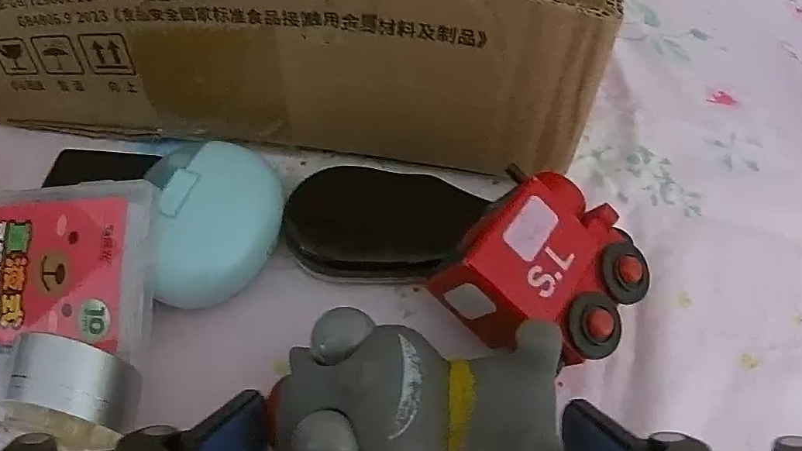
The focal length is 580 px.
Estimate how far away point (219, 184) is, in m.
0.170
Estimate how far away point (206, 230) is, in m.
0.163
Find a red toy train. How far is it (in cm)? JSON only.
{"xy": [535, 258], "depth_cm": 14.7}
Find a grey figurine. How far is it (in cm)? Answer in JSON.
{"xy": [372, 418], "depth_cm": 11.1}
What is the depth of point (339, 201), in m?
0.182
